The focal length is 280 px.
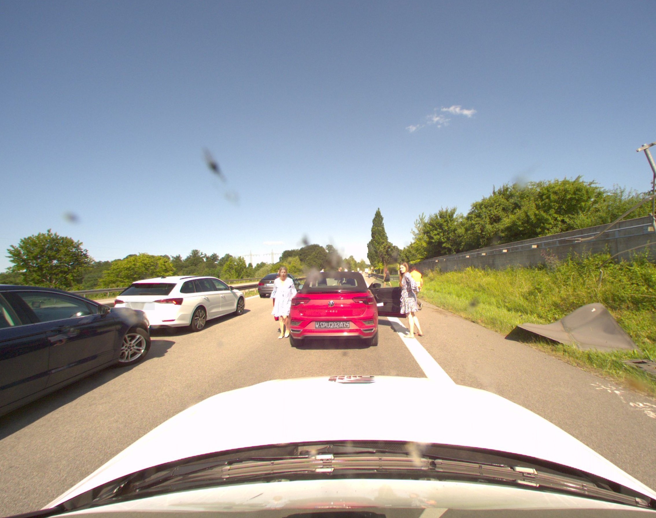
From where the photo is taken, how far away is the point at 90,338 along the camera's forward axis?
13.0ft

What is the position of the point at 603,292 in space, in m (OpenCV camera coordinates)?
(7.87, 0.94, 7.39)

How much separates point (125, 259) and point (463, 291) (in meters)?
42.8

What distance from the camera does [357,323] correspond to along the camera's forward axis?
5.06 meters

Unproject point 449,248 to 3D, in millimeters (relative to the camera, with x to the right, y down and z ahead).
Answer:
(12739, -1037, 28179)

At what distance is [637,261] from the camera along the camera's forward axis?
7566mm

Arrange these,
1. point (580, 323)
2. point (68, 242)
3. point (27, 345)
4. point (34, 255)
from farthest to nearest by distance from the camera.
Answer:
point (68, 242), point (34, 255), point (580, 323), point (27, 345)

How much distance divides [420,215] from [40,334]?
42066mm

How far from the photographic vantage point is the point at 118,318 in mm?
4603

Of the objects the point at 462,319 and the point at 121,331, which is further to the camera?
the point at 462,319

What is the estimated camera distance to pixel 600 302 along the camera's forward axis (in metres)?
6.52

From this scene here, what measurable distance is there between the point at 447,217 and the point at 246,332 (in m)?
24.7

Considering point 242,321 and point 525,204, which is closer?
point 242,321

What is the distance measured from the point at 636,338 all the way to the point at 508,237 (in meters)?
12.1

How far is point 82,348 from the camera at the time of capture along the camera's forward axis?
389 cm

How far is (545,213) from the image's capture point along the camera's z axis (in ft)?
43.6

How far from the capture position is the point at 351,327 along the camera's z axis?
16.7 ft

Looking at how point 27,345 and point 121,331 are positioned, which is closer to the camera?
point 27,345

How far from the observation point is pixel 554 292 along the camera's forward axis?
29.5 ft

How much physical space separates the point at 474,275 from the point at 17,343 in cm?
1775

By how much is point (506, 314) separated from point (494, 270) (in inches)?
337

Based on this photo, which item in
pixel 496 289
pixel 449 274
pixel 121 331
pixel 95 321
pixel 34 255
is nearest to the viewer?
pixel 95 321

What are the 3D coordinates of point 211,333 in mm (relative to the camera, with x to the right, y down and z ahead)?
(-2907, 1867, 7274)
